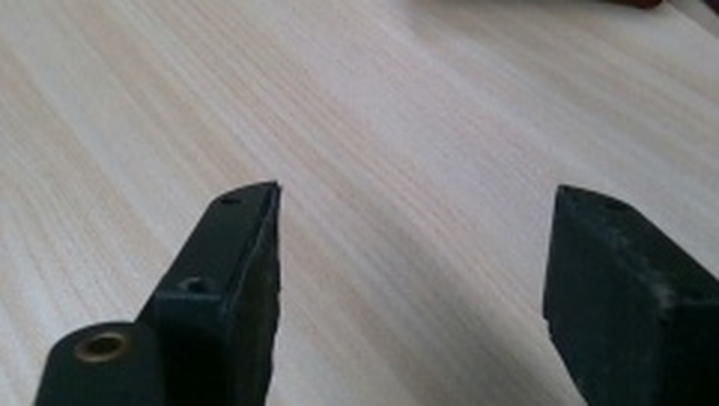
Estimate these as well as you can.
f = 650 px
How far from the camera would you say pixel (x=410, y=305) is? 14.5 cm
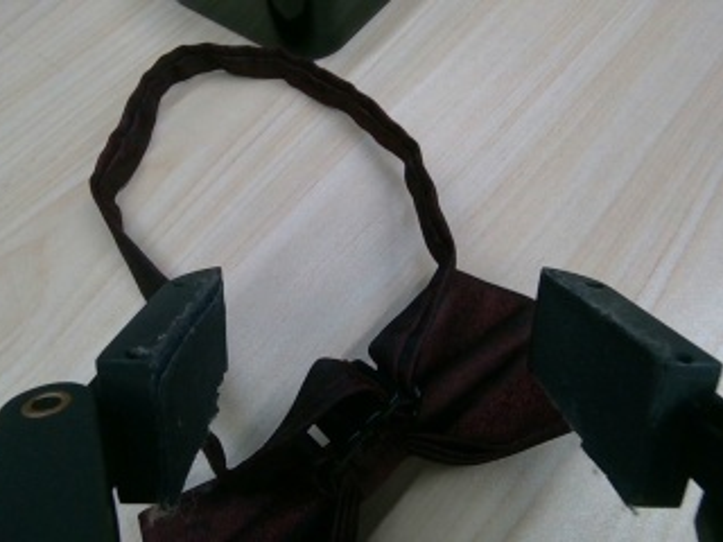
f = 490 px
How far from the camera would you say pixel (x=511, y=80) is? 18.7 cm
